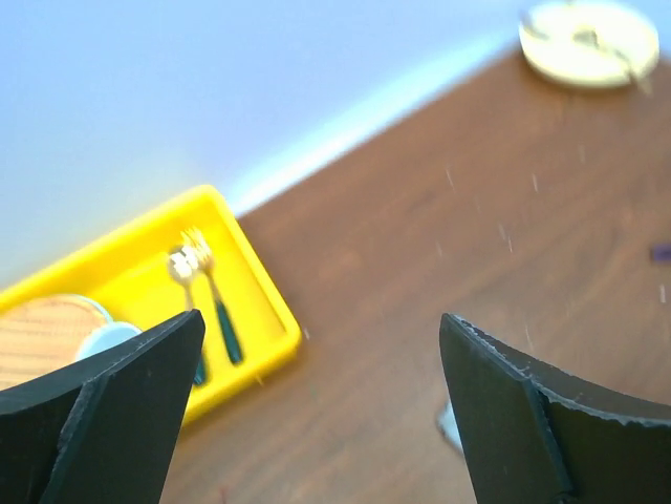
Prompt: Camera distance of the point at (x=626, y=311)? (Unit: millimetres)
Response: 442 millimetres

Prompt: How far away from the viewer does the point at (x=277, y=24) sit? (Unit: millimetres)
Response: 447 millimetres

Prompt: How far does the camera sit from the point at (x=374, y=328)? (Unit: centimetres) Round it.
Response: 46 centimetres

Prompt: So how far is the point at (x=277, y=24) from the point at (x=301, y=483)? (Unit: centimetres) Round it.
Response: 48 centimetres

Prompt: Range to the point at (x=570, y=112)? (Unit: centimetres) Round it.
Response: 60 centimetres

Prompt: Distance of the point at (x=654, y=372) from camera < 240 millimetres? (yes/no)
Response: no

